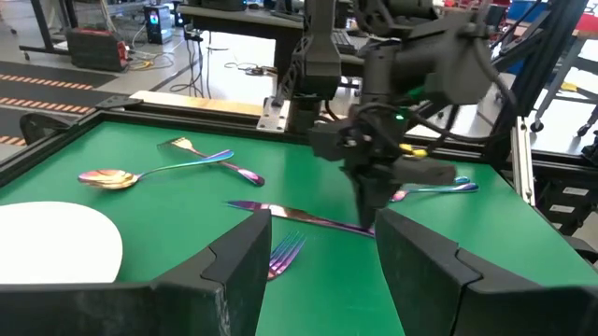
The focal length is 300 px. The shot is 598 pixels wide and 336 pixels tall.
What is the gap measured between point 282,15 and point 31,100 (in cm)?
270.8

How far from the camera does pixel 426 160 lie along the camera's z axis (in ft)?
0.915

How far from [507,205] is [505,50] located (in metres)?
0.242

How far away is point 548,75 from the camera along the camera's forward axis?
48.1 cm

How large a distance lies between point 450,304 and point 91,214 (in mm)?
350

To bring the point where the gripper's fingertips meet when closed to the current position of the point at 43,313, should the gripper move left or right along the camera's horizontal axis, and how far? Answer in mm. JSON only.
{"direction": "left", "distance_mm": 40}

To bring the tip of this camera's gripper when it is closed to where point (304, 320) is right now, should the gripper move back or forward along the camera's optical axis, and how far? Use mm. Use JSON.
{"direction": "forward", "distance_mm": 157}

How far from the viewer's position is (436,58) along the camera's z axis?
253 mm

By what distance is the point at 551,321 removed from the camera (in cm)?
4.2

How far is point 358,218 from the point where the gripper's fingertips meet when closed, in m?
0.271

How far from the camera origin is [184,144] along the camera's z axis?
19.00 inches

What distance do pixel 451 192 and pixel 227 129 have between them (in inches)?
15.49

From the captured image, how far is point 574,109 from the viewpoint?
3.704m

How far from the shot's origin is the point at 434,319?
7.1cm

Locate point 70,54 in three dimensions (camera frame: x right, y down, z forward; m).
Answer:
(-2.653, -1.337, 3.434)

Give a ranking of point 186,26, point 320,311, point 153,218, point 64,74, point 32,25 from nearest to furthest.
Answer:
point 320,311, point 153,218, point 186,26, point 64,74, point 32,25

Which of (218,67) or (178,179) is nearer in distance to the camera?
(178,179)

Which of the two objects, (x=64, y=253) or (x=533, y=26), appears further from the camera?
(x=533, y=26)

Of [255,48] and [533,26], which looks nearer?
[533,26]

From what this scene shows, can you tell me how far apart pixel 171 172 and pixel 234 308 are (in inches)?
16.36

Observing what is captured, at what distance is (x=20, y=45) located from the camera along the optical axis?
361.0 cm

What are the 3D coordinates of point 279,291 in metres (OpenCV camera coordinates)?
(-0.021, 0.116, 0.289)

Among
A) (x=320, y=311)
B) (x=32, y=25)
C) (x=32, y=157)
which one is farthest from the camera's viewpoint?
(x=32, y=25)

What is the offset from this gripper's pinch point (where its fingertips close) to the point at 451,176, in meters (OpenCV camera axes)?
(0.131, -0.013, 0.174)

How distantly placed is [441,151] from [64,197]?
0.592m

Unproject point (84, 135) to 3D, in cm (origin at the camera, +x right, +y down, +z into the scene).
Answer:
(-36.1, -5.8, 49.8)

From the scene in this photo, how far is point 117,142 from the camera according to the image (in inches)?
19.33
